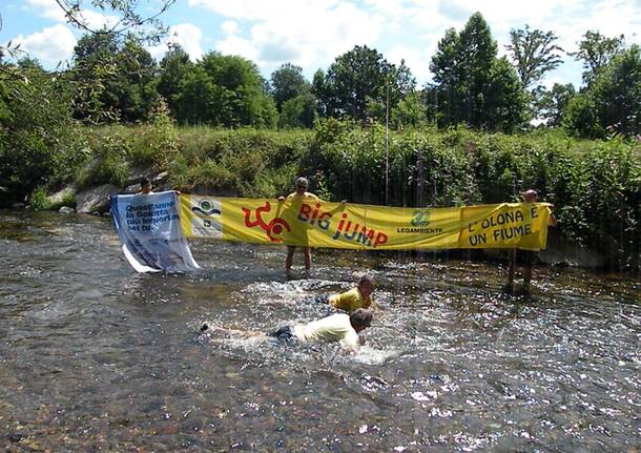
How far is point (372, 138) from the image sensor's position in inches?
744

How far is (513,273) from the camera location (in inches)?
480

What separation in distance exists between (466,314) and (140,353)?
5.47 metres

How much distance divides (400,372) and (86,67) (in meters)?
5.00

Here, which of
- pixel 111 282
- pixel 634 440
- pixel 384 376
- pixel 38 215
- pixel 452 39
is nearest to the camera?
pixel 634 440

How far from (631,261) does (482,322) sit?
25.1 feet

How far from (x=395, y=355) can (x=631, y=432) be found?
2.92 m

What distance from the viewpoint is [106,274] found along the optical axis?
12094 mm

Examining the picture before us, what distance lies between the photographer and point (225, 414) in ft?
19.7

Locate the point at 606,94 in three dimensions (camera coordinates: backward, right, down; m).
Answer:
(-33.88, 16.92, -7.82)

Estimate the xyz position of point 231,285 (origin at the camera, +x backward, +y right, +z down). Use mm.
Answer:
(-11547, -1788, 1185)

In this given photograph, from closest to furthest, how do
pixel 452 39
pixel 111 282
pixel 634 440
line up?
1. pixel 634 440
2. pixel 111 282
3. pixel 452 39

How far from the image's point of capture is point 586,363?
7828mm

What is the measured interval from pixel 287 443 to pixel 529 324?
5.57 meters

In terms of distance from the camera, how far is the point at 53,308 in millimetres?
9469

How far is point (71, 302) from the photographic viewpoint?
388 inches

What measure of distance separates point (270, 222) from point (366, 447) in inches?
312

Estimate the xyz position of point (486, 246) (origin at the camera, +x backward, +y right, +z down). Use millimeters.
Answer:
(-12695, 3664, 442)

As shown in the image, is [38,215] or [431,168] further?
[38,215]

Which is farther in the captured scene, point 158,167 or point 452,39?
point 452,39

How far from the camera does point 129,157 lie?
25.7 meters

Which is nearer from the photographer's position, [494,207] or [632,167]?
[494,207]

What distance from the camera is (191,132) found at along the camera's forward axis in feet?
86.4
